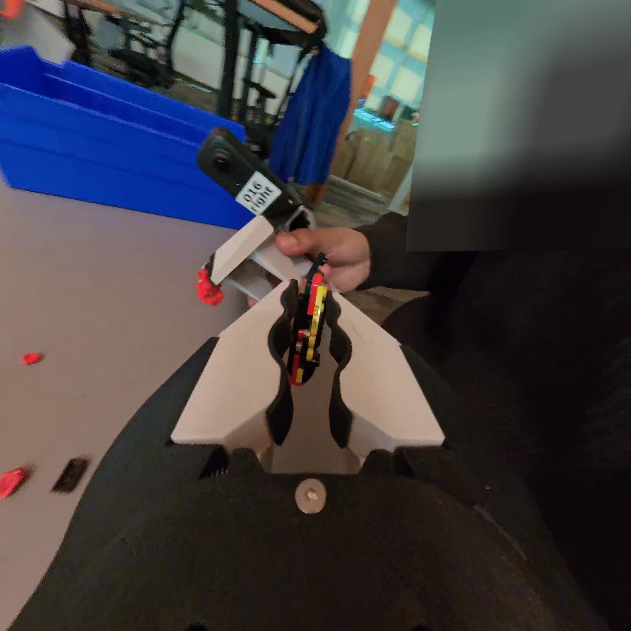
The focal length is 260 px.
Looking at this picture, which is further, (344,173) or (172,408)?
(344,173)

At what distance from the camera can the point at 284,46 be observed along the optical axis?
12.482ft

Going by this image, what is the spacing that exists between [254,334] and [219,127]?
235 millimetres

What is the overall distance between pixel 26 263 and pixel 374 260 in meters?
0.333

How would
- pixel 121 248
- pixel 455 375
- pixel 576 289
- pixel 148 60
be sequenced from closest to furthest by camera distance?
pixel 576 289
pixel 455 375
pixel 121 248
pixel 148 60

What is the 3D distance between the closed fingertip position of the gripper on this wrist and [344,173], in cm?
444.1

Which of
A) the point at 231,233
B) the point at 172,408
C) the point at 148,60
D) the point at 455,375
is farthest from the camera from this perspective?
the point at 148,60

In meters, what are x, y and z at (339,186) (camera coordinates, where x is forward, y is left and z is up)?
(3.752, -0.338, 1.823)

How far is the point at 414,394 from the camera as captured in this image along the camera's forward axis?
75 mm

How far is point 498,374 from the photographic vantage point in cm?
20.2

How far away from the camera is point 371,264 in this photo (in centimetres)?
31.0

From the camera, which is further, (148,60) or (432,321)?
(148,60)

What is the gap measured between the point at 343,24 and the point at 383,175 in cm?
197.9

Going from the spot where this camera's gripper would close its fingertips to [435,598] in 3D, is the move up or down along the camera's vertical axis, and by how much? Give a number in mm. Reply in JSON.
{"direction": "down", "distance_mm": 56}

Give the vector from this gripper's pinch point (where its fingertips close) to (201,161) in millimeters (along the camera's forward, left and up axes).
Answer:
(97, 108, 131)

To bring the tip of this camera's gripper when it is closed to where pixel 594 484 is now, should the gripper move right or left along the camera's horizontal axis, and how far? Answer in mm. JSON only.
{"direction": "right", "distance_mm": 141}

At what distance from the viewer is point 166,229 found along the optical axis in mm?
344

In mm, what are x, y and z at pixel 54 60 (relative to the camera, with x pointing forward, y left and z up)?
(2031, 2001, 1958)

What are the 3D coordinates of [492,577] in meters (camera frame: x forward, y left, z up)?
(0.041, -0.027, -0.040)

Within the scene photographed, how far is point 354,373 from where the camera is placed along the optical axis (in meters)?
0.082

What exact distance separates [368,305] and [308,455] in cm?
161.4

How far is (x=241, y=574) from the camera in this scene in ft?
0.135

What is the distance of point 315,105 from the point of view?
157.2cm

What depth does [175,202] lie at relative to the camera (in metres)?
0.352

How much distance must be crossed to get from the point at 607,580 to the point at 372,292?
1832 mm

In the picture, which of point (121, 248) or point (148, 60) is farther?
point (148, 60)

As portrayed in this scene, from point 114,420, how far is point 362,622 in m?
0.197
